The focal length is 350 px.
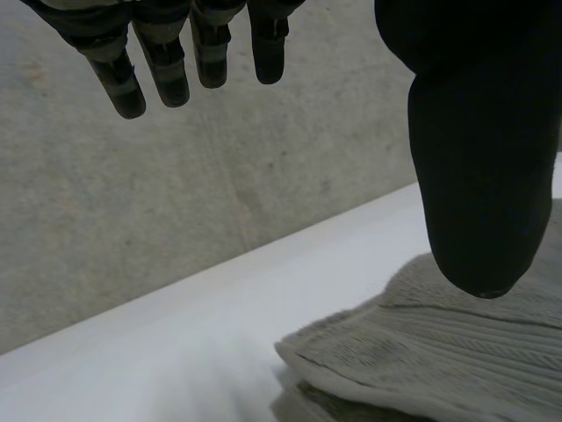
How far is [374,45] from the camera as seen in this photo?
0.813 m

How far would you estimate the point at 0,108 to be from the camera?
0.531m

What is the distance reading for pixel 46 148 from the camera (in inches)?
21.94

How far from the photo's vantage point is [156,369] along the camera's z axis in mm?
366

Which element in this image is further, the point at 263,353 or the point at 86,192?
the point at 86,192

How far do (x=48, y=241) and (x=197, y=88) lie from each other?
37.2 cm

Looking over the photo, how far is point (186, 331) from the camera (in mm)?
435

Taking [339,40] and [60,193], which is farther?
[339,40]

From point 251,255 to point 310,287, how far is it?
23.5cm

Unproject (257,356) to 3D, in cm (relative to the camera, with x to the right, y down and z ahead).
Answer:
(-2.4, 14.3, 34.4)

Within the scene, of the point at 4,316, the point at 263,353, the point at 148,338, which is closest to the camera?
the point at 263,353

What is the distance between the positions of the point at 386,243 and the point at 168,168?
409mm

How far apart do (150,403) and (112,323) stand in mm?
257

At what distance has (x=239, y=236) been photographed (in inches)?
27.46

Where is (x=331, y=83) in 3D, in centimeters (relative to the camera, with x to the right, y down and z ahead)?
(11.1, -29.3, 77.0)

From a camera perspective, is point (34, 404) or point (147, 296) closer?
point (34, 404)

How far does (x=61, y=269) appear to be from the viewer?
0.573m

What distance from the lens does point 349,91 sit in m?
0.789

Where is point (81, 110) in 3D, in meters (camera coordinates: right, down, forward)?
(-0.338, -0.174, 0.575)

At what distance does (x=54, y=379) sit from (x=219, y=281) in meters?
0.254

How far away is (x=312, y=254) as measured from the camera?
23.03 inches

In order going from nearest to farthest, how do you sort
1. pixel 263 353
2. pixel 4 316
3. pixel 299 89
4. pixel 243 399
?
pixel 243 399 → pixel 263 353 → pixel 4 316 → pixel 299 89

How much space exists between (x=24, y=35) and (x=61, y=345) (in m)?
0.483
